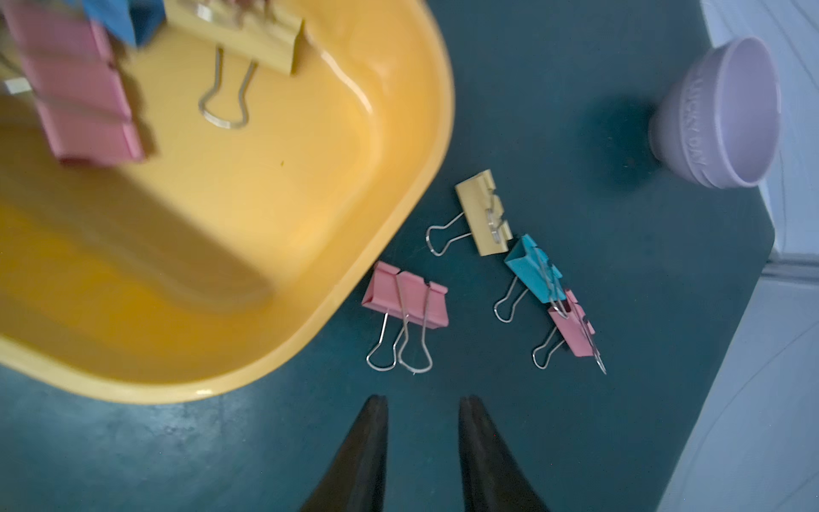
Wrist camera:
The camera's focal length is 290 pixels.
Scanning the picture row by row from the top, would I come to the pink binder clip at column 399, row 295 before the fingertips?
yes

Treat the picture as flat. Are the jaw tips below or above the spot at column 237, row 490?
above

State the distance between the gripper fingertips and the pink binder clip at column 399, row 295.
3.5 inches

